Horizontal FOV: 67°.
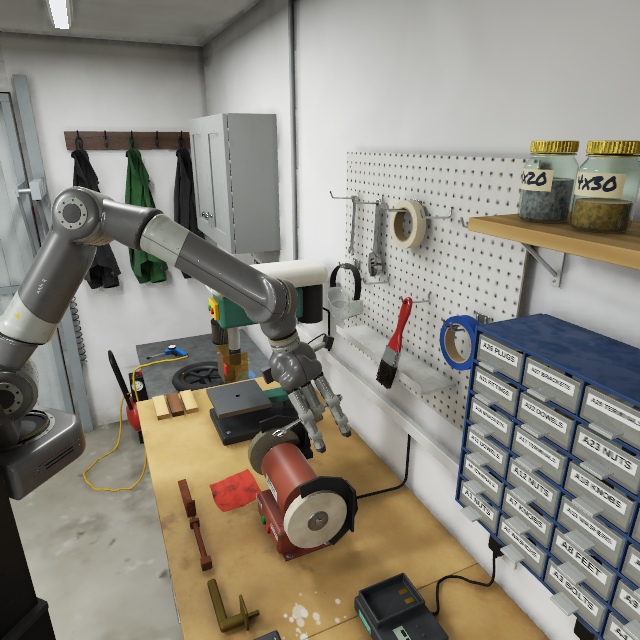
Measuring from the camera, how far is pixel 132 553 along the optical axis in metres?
2.286

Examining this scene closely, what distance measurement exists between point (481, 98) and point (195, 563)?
1207 millimetres

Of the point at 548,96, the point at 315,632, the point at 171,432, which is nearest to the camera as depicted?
the point at 548,96

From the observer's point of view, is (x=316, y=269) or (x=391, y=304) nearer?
(x=391, y=304)

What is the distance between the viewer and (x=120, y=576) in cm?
216.6

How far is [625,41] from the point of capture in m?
0.685

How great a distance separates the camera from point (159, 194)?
3007mm

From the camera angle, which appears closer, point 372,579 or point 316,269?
point 372,579

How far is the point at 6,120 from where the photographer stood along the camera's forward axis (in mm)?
2538

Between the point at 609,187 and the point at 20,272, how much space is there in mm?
3059

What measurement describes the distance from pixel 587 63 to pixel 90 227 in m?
0.877

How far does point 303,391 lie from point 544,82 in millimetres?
694

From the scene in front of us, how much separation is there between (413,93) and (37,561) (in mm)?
2510

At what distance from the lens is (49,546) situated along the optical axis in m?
2.326

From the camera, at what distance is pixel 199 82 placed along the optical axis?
9.523ft

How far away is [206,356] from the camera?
2.557m

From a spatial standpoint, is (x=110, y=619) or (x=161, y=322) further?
(x=161, y=322)

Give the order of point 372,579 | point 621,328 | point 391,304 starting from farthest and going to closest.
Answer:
point 391,304 > point 372,579 > point 621,328

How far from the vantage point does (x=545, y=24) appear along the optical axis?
79.5 cm

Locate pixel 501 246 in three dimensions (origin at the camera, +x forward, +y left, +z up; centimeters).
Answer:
(92.1, -34.6, 14.0)

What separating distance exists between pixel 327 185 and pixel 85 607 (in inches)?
77.81

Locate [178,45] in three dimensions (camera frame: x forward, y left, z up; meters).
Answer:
(2.796, 0.818, 1.588)

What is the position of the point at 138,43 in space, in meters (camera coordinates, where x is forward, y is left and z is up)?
(2.712, 1.018, 1.551)
